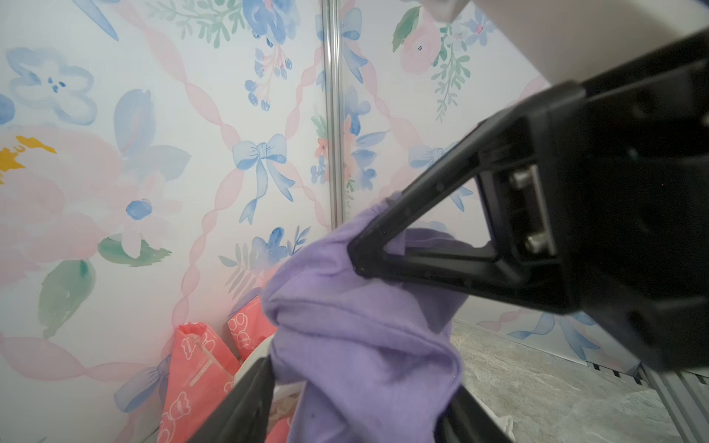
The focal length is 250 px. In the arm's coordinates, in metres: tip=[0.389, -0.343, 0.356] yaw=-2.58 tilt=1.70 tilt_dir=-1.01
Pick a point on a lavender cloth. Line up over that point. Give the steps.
Lavender cloth: at (363, 336)
Where the gripper would land: (347, 370)
Error right in the image: about 0.006 m
Error up in the image: about -0.004 m
Image right, in the arm's axes = (cos(yaw), sin(yaw)) = (cos(-2.58), sin(-2.58)) = (-0.846, -0.533)
Image up, in the arm's axes = (-sin(yaw), cos(yaw)) = (0.533, -0.846)
Move = error right * image right + error up * image up = 0.006 * (-0.846, -0.533) + (-0.004) * (0.533, -0.846) = (-0.007, 0.000) m
New position = tip + move = (0.389, -0.343) + (-0.007, 0.000) = (0.382, -0.343) m
Distance to move = sqrt((-0.007)^2 + 0.000^2) = 0.007 m
Lined up to begin with (within 0.02 m)? 0.007 < 0.02, so yes
